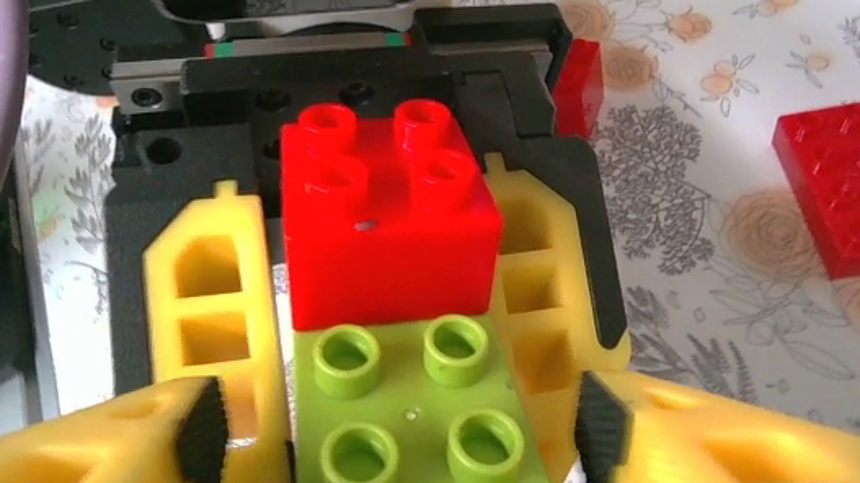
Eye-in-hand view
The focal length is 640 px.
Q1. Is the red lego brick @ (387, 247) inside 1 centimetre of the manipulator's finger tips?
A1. No.

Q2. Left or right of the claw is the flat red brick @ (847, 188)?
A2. For alignment with the flat red brick @ (847, 188), the direction of travel is right.

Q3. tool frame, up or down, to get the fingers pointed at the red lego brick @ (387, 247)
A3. In the tool frame, the vertical direction toward the red lego brick @ (387, 247) is up.

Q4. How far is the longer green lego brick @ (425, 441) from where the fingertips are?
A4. Right now, the longer green lego brick @ (425, 441) is 1.0 centimetres from the gripper tips.

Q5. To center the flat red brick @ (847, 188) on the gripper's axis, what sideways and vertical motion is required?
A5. The sideways and vertical offset from the gripper's axis to the flat red brick @ (847, 188) is 16.4 centimetres right and 3.3 centimetres down.

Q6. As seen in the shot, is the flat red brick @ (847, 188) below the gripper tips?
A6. No.

